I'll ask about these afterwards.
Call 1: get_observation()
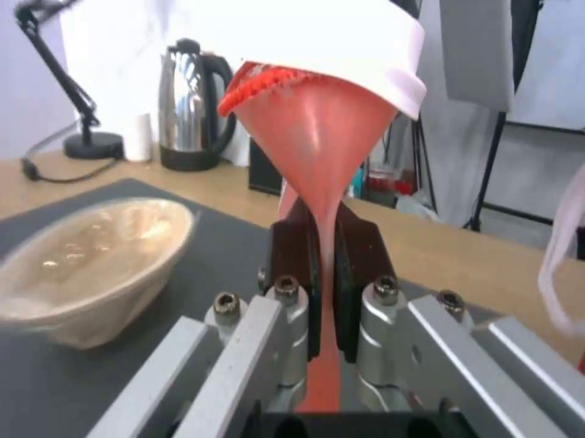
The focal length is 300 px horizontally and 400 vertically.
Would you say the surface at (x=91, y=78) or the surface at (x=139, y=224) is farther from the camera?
surface at (x=91, y=78)
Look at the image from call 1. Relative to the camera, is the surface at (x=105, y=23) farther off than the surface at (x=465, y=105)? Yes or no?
no
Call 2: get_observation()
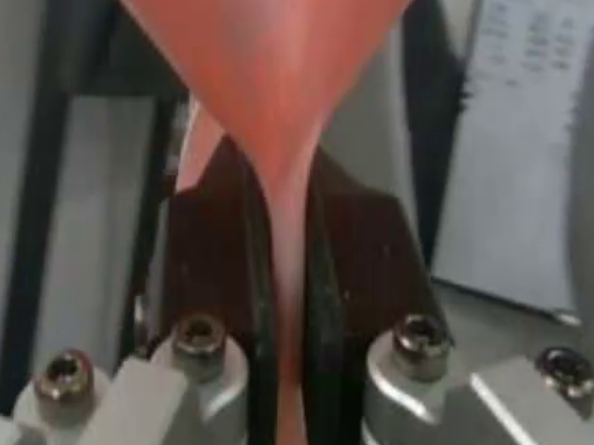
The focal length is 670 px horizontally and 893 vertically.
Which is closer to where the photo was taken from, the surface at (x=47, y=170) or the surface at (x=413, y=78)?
surface at (x=47, y=170)
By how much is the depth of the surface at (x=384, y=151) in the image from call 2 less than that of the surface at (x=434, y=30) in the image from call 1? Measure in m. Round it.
0.9
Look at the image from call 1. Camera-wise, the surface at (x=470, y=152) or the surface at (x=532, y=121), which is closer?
surface at (x=532, y=121)
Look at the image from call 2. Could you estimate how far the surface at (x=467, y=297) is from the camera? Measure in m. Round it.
2.9
